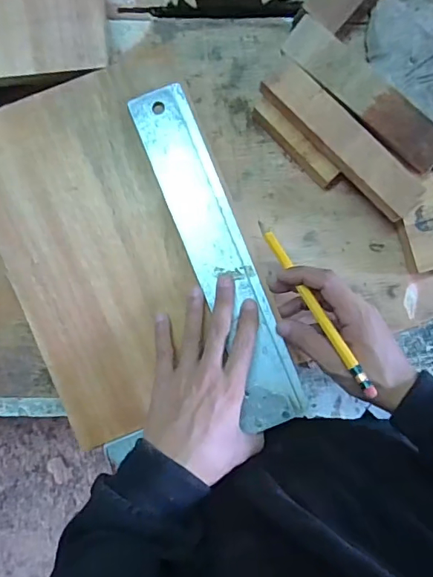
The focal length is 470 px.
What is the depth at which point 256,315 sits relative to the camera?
398 millimetres

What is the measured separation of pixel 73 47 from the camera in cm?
42.0

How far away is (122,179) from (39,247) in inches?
3.70

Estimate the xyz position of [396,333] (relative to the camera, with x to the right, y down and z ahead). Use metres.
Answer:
(0.179, 0.044, 0.455)

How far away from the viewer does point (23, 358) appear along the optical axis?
1.504 ft

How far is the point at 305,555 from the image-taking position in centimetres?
26.2

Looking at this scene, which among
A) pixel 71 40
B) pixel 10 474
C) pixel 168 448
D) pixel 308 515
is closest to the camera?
pixel 308 515

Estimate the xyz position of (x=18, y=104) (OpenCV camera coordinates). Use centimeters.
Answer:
(-17.3, -16.2, 42.3)

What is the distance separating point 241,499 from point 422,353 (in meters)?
0.233

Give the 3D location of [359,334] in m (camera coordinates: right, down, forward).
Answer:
(0.114, 0.037, 0.365)

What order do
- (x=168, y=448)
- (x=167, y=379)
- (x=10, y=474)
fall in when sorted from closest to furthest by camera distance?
(x=168, y=448) < (x=167, y=379) < (x=10, y=474)

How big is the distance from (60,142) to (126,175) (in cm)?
6.4

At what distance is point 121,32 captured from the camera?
1.542 ft

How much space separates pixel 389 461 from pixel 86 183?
0.343 m

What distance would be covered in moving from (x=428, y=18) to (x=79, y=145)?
353 millimetres

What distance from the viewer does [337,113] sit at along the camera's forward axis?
1.373ft

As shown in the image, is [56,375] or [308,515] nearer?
[308,515]

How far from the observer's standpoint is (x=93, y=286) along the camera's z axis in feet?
1.360

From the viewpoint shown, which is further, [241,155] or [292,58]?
[241,155]

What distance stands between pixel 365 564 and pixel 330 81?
37.7cm

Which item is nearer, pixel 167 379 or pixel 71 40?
pixel 167 379

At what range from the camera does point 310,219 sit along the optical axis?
45.6 centimetres

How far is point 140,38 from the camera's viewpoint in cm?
46.8
